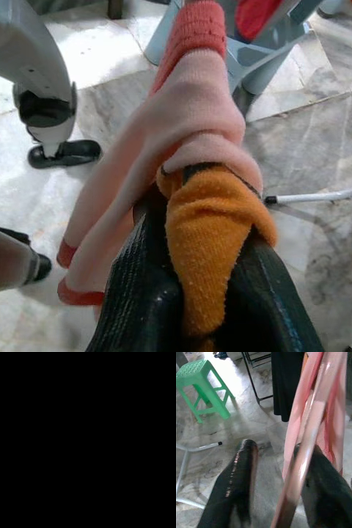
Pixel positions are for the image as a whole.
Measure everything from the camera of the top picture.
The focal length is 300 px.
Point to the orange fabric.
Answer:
[211,227]

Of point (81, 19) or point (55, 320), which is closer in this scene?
point (55, 320)

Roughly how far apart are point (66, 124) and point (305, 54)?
101.7 cm

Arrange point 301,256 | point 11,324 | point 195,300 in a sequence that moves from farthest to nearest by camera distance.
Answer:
point 301,256 → point 11,324 → point 195,300

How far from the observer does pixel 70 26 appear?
937 millimetres

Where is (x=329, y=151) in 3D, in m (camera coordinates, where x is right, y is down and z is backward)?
(0.531, -0.083, -1.056)

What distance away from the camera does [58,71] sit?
378 mm

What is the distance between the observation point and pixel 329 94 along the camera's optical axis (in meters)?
1.12

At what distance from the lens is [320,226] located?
975mm

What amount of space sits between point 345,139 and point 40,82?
1059 millimetres

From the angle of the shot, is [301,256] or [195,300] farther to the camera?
[301,256]

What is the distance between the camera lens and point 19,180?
76.3 centimetres

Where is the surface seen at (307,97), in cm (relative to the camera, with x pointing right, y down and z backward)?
(47.6, -28.3, -109.5)

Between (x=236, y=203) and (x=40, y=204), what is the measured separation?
31.12 inches

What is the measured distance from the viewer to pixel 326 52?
3.919 ft

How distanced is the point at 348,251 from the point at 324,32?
862 mm

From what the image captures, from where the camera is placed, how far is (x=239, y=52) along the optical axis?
0.71m

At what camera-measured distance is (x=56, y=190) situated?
77.8 cm
